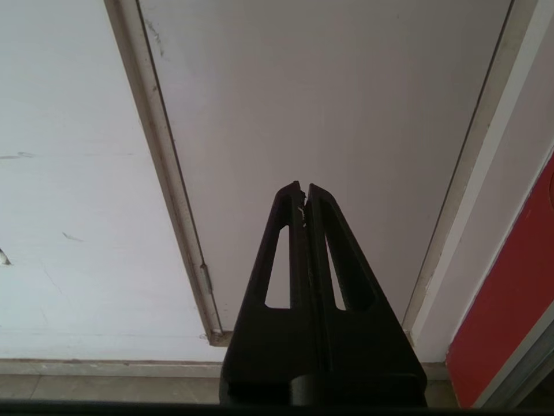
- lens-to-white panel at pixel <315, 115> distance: 871 millimeters
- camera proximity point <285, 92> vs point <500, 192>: point <285, 92>
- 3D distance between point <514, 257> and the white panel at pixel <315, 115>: 697 millimeters
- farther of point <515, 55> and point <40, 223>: point <40, 223>
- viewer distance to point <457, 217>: 1080 millimeters
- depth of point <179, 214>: 1087 millimeters
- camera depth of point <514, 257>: 1048 millimeters
